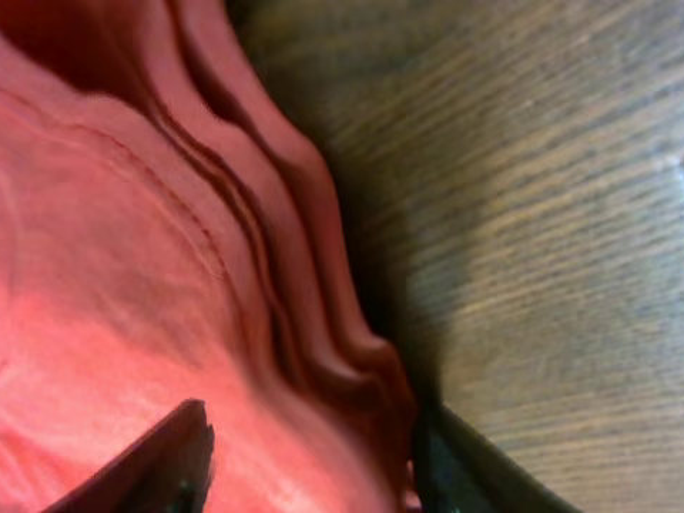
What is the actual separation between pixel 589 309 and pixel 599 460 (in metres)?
0.04

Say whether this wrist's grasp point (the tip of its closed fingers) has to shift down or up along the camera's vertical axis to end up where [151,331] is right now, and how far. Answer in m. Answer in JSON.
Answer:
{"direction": "up", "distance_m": 0.018}

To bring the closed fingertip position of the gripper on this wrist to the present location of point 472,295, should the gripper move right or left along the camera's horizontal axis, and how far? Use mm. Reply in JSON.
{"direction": "right", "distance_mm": 29}

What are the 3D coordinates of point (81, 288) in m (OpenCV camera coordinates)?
(-0.060, 0.007, 0.103)

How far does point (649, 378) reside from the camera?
79 mm

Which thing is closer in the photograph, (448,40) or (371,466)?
(448,40)

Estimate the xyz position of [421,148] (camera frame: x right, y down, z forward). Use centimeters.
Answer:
(1.2, -1.6, 7.1)

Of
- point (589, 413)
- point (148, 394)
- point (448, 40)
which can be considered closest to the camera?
point (448, 40)

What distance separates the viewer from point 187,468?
0.08 meters

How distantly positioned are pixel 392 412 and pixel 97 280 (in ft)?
0.23

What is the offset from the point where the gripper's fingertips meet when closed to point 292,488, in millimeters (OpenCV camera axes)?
(-5, 20, 13)

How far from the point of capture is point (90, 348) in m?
0.11

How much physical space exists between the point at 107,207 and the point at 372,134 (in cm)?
5.4

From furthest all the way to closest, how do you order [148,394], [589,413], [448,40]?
[148,394], [589,413], [448,40]

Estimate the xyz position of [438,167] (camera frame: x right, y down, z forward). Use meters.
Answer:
(0.014, -0.014, 0.071)

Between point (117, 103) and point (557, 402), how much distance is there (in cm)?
9.4

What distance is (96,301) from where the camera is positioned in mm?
103

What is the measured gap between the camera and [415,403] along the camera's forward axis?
9.4 cm

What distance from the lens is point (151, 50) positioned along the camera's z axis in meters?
0.07

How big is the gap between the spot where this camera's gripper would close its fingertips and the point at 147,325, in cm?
4.2

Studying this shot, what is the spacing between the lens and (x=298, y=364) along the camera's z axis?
9.0 centimetres

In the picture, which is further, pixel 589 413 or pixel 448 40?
pixel 589 413

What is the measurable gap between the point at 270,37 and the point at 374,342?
0.06 metres

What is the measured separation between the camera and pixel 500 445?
0.10 metres

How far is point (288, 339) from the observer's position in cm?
8.8
